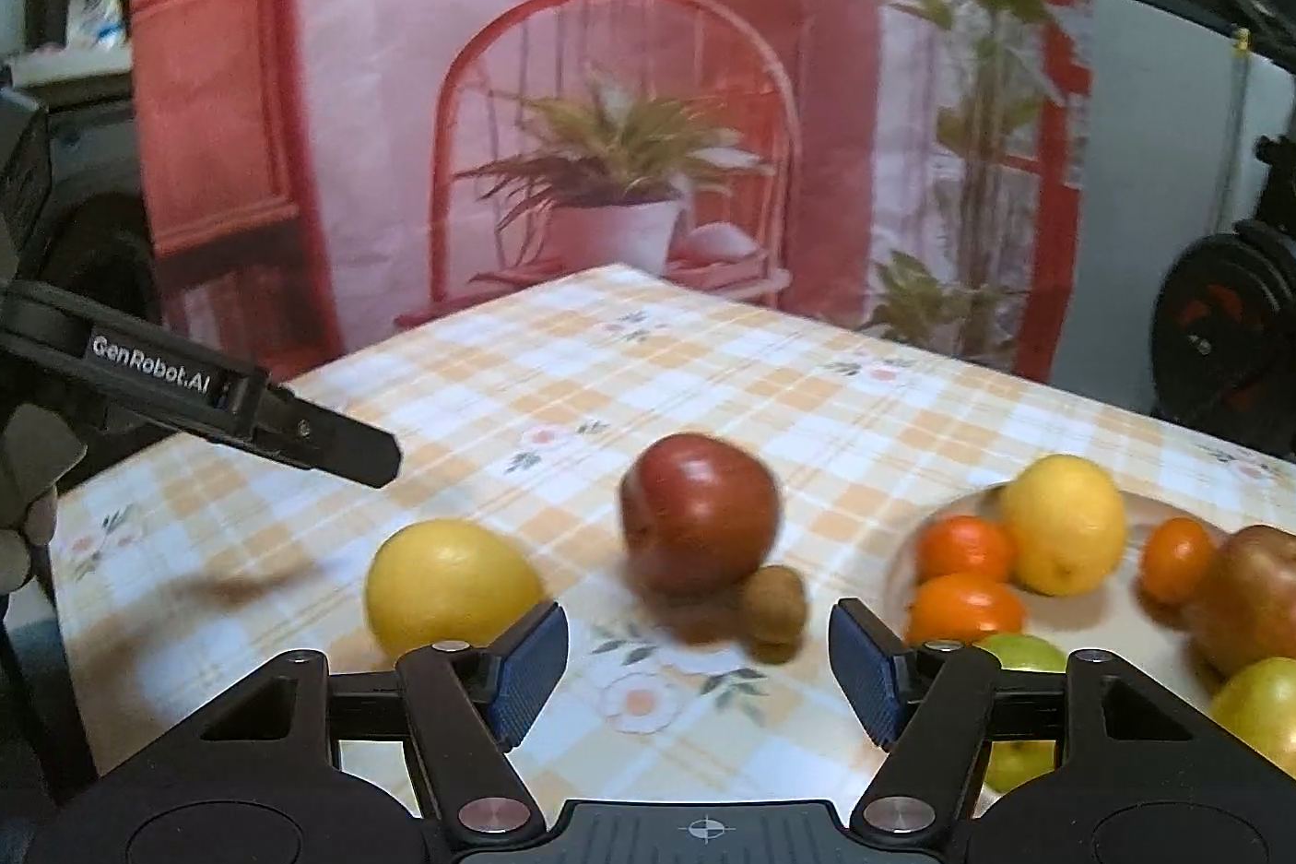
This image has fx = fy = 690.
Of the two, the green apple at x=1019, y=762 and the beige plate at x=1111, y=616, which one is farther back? I'd go with the beige plate.
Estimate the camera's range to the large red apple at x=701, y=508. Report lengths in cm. It's about 23.5 centimeters away.
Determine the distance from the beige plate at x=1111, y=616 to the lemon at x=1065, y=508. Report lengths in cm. Around 5.5 centimeters.
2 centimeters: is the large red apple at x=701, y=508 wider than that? Yes
